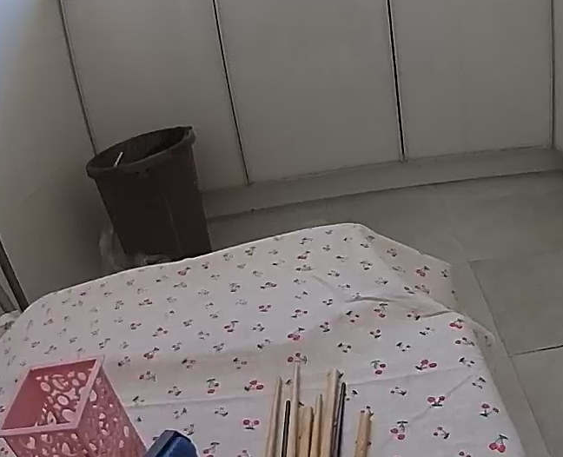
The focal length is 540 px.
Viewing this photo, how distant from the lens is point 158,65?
127.6 centimetres

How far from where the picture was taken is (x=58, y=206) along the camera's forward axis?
46.47 inches

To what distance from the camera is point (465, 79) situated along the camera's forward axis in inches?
48.39

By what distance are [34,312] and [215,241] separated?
26.88 inches

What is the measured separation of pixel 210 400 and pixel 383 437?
16.1 centimetres

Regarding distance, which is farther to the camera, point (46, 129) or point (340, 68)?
point (340, 68)

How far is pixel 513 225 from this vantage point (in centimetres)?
112.7

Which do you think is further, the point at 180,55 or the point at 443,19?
the point at 180,55

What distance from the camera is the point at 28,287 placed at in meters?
1.01

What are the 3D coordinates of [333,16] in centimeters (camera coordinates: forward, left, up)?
(119.3, -10.0, 49.8)

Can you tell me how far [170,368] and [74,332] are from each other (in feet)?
0.57

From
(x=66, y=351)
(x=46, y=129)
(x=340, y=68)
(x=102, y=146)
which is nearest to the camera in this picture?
(x=66, y=351)

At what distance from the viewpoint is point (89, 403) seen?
0.34m

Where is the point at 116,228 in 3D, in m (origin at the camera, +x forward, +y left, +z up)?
(1.197, 0.382, 0.008)

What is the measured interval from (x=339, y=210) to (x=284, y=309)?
841mm

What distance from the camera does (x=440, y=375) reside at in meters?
0.42

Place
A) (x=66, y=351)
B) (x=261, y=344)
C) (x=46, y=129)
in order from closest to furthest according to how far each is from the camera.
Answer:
(x=261, y=344) → (x=66, y=351) → (x=46, y=129)

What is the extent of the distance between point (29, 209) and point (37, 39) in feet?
1.33

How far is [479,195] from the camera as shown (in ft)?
4.21

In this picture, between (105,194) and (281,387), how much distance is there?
845 mm

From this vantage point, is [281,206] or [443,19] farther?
[281,206]

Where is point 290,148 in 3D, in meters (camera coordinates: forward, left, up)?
(1.354, -0.019, 0.203)

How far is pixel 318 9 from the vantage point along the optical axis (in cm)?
118.8
